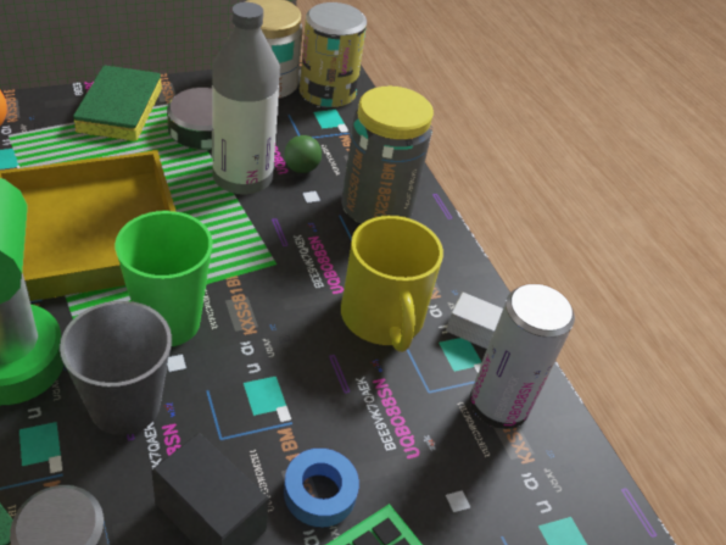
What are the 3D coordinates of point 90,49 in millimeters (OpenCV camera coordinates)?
(-443, -364, 1268)

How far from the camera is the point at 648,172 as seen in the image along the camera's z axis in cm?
244.9

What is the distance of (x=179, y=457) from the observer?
1.915 ft

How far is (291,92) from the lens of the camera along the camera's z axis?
3.334 feet

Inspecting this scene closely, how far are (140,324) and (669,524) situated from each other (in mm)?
1335

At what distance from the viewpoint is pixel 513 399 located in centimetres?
67.2

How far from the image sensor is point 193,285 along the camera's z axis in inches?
26.17

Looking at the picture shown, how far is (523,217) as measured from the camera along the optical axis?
2230 mm

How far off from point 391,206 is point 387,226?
0.290 ft

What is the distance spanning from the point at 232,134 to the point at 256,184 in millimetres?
73

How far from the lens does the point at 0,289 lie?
1.855 ft

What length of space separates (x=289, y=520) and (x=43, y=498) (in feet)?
0.701

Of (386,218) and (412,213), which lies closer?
(386,218)

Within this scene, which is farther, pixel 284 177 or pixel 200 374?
pixel 284 177

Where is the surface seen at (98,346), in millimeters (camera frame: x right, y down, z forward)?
(-220, 62, 650)

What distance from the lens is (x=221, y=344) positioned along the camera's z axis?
0.729 metres
